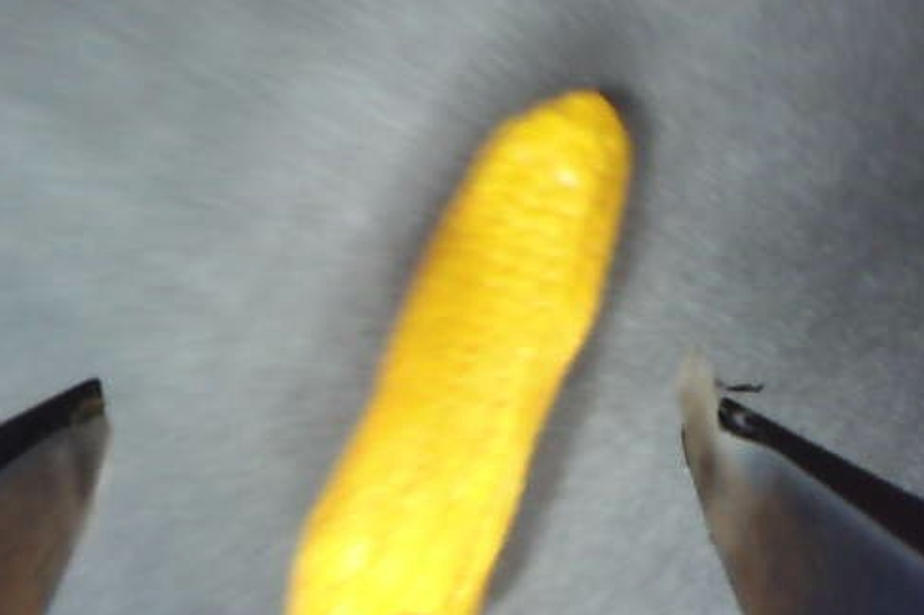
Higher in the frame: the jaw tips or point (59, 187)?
point (59, 187)
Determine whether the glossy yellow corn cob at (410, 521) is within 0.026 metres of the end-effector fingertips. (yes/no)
no
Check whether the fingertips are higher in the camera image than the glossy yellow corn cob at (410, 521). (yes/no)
yes
